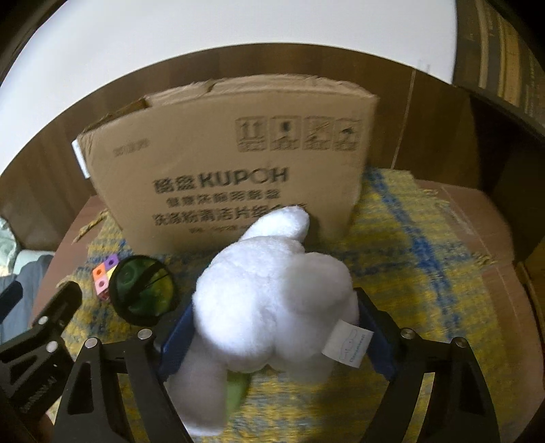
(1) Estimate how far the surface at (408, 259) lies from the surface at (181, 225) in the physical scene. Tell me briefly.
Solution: They're about 23.6 cm apart.
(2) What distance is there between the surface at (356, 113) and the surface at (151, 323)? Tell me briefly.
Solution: Just about 21.4 cm.
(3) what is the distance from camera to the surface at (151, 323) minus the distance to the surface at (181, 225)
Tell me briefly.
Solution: Around -4.2 cm, I think.
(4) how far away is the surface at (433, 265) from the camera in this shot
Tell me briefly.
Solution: About 19.0 cm from the camera.
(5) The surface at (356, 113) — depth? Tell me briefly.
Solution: The camera is 11.5 cm from the surface at (356, 113).
